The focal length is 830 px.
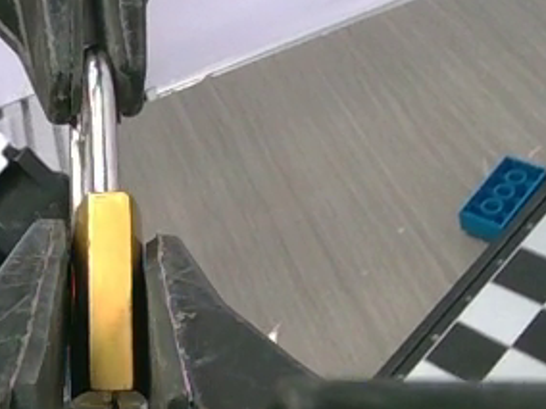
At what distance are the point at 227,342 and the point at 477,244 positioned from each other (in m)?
0.533

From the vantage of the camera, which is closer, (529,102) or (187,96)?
(529,102)

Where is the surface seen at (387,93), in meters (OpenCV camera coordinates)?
(0.095, -0.098, 0.744)

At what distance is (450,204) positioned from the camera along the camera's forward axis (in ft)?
2.096

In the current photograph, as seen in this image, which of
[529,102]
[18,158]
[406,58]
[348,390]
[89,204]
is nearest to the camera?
[348,390]

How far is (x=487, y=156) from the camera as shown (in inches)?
26.17

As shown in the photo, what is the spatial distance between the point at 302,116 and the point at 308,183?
0.283 feet

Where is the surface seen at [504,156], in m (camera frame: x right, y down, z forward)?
(0.169, -0.037, 0.660)

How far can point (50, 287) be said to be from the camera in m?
0.108

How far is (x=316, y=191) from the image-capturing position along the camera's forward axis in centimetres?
67.7

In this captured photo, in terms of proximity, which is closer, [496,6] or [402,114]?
[402,114]

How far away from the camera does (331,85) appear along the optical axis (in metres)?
0.767

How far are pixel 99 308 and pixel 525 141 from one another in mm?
588

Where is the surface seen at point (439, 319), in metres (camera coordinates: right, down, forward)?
(0.100, 0.071, 0.549)

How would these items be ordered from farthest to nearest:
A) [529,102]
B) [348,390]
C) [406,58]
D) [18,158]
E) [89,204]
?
1. [406,58]
2. [529,102]
3. [18,158]
4. [89,204]
5. [348,390]

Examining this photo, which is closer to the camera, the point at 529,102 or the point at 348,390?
the point at 348,390

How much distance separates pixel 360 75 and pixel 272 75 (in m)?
0.084

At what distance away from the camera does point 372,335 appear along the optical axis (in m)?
0.573

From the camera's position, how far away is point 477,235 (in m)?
0.607

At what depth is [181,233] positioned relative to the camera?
67.7 centimetres

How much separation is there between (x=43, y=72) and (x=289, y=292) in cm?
47.5

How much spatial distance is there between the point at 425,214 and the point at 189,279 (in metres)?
0.536

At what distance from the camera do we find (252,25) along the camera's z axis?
0.896m
